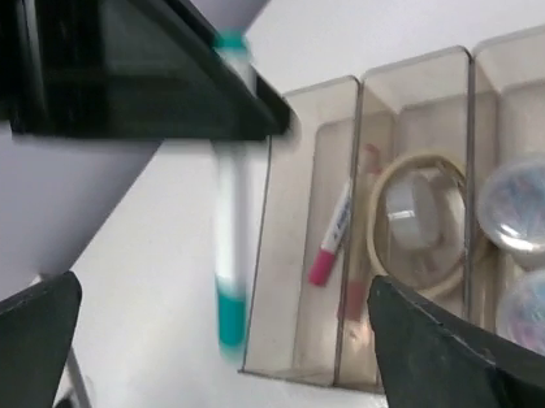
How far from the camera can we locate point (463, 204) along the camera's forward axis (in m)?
0.359

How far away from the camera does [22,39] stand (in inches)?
6.26

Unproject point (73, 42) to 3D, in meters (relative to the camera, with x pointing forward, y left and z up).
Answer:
(0.168, 0.066, 0.054)

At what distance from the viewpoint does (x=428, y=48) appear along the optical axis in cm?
42.7

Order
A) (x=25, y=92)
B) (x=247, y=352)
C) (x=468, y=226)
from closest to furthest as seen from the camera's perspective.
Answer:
1. (x=25, y=92)
2. (x=468, y=226)
3. (x=247, y=352)

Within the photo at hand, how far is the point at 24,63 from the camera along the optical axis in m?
0.161

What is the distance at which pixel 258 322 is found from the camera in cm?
44.8

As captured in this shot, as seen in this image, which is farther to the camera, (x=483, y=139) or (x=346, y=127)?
(x=346, y=127)

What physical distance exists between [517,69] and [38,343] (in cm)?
36.8

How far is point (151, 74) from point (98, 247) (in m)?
0.519

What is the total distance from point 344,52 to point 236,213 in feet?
1.137

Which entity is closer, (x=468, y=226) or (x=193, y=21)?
(x=193, y=21)

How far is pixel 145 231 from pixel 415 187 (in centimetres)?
34.6

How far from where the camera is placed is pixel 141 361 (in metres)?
0.526

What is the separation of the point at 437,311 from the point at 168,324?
44.1cm

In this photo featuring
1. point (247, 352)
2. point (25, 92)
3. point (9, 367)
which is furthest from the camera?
point (247, 352)

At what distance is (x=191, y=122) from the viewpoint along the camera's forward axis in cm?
16.4

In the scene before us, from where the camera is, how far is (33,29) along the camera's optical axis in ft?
0.513

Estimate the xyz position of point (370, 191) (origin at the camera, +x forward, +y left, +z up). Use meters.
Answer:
(0.418, -0.078, 0.010)

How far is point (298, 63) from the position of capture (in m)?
0.514

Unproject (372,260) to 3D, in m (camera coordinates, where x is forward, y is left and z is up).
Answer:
(0.350, -0.067, -0.038)

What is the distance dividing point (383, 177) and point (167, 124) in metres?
0.227
